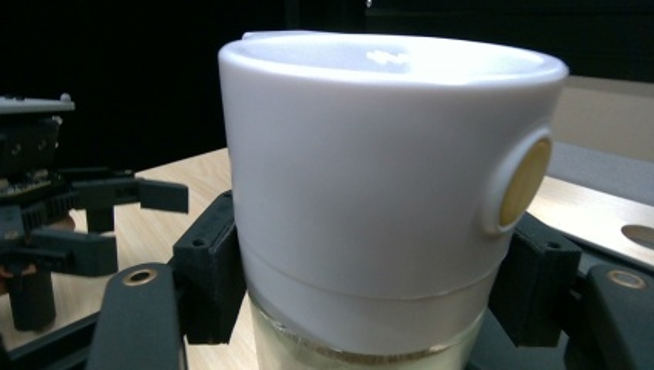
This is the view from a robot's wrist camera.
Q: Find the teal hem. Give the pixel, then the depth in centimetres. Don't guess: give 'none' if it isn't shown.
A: none
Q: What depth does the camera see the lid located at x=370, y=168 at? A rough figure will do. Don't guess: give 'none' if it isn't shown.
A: ~5cm
